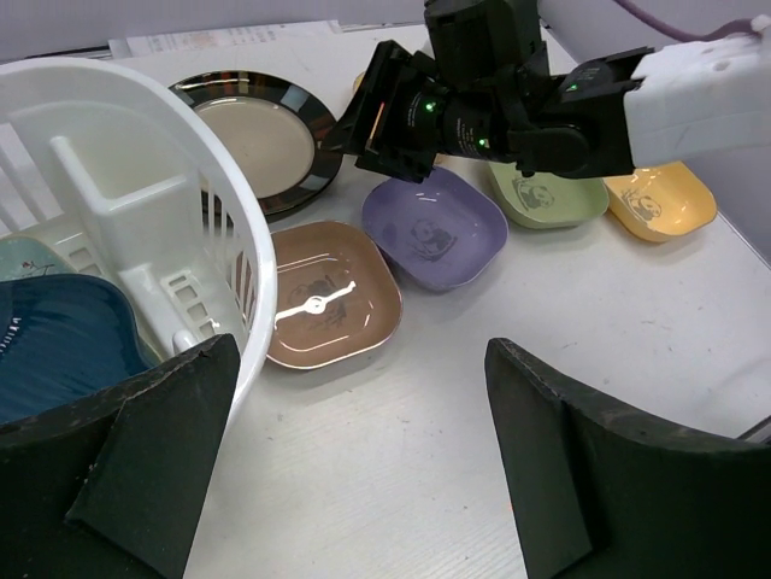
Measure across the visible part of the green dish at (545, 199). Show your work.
Physical span ~ 13.9 cm
Edges: (494, 192), (606, 210)
Apparent span = sqrt((606 - 494)**2 + (210 - 192)**2) = 113 px
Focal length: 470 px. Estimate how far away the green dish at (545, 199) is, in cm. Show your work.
Depth = focal length * physical span / apparent span = 470 * 13.9 / 113 = 57.8 cm
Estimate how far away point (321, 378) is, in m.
0.43
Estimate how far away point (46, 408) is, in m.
0.34
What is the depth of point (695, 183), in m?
0.62
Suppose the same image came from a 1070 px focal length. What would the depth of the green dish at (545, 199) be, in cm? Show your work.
Depth = focal length * physical span / apparent span = 1070 * 13.9 / 113 = 131.6 cm
